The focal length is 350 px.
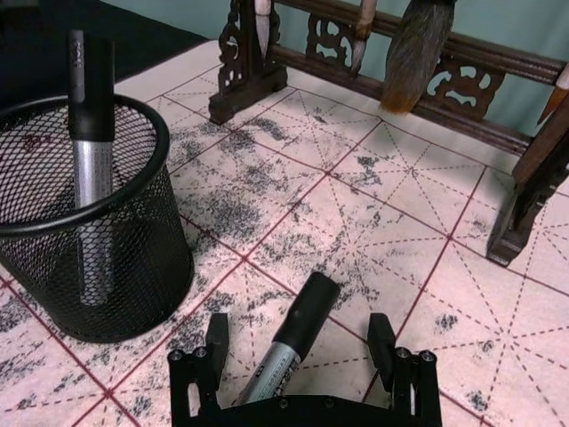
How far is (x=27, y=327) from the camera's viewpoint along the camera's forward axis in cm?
19.1

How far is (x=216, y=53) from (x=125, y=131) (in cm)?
28.6

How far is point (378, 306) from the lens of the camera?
0.21 m

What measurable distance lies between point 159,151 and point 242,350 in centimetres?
11.2

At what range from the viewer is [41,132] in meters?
0.18

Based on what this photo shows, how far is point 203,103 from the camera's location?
1.157ft

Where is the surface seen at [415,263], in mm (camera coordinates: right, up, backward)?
(87, -33, -228)

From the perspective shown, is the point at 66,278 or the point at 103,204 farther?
the point at 66,278

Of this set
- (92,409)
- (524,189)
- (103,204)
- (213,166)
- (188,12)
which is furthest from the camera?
(188,12)

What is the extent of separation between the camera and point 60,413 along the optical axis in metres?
0.16

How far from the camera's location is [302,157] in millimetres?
298

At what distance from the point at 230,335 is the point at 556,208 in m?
0.26

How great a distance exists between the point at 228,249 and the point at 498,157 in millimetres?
251

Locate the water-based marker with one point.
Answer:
(299, 334)

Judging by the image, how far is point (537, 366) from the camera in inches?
7.30

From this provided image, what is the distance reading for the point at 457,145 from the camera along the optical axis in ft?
1.04

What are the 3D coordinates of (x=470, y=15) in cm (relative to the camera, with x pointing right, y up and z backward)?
(15.9, 16.8, -29.3)

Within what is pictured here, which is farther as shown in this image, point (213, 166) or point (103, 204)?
point (213, 166)
